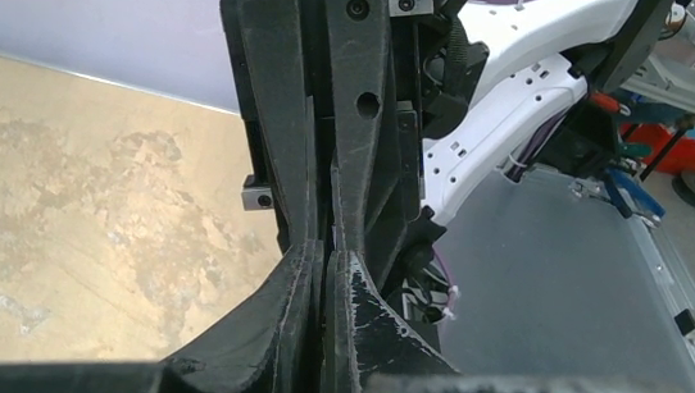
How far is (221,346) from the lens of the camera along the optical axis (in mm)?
82

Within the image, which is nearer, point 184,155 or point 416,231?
point 416,231

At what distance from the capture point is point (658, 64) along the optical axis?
1.281 meters

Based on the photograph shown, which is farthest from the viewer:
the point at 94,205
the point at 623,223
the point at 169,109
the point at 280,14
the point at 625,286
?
the point at 623,223

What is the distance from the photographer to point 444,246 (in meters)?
0.734

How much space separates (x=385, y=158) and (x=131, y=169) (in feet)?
1.746

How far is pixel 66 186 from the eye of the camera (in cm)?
61.0

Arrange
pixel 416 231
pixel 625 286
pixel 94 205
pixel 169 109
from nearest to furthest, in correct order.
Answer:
pixel 416 231
pixel 94 205
pixel 169 109
pixel 625 286

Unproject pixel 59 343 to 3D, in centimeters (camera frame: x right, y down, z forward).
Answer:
(-25.6, 13.1, 49.9)

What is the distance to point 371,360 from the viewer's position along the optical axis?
77 mm

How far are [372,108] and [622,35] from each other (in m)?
0.358

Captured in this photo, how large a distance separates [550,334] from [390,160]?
574mm

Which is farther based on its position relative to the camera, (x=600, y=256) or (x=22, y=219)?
(x=600, y=256)

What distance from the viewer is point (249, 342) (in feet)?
0.275

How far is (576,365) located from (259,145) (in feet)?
1.945

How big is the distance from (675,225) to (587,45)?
240.3 cm

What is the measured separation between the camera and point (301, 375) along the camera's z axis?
9.0cm

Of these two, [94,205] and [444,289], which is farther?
[444,289]

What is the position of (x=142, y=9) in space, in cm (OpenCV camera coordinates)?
(-26.7, -24.5, 71.1)

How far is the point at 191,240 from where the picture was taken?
24.32 inches

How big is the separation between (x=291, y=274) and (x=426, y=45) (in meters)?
0.211

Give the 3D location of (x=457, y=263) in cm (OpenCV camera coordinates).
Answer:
(14.3, 8.6, 72.1)

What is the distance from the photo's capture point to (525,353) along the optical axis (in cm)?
65.8
